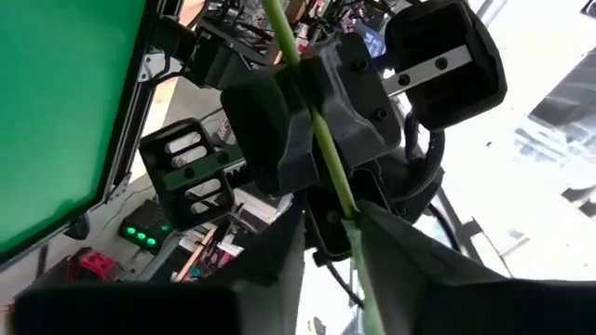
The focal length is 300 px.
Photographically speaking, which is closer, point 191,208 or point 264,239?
point 264,239

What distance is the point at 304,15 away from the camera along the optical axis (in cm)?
184.0

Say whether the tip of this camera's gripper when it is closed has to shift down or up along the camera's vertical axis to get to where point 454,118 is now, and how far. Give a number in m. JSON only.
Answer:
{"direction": "up", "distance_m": 0.046}

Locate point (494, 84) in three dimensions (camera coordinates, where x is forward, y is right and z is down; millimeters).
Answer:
(159, 104, -45)

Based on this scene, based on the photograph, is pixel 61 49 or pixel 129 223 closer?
pixel 61 49

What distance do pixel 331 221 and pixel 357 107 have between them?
0.07m

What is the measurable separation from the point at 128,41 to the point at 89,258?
3.05 meters

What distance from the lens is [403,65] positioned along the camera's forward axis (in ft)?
0.58

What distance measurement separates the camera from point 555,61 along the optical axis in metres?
2.85

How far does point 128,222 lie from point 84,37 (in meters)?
3.50

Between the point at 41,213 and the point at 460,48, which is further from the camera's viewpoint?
the point at 41,213

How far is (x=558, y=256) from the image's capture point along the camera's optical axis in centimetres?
208.8

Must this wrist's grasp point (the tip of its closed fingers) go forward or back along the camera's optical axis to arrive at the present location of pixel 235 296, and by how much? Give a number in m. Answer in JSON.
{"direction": "back", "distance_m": 0.075}

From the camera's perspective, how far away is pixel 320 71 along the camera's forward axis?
0.11m

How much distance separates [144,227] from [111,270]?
2.235 feet

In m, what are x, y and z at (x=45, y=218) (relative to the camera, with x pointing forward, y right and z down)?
(0.506, -0.430, 0.086)

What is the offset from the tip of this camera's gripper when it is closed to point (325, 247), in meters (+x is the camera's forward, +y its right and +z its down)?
(0.070, 0.006, 0.029)

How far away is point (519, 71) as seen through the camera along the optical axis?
311.9cm

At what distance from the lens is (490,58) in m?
0.16

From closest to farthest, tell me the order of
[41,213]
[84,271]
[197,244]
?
[41,213] < [84,271] < [197,244]

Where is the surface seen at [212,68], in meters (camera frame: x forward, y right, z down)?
(0.482, -0.137, -0.160)

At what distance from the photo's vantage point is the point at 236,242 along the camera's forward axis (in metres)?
4.51

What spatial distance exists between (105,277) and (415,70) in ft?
10.98

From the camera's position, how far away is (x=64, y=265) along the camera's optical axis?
260.0 centimetres

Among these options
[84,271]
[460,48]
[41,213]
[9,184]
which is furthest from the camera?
[84,271]

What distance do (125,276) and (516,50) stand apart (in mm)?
4733

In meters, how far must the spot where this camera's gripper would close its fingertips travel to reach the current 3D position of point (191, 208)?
0.10
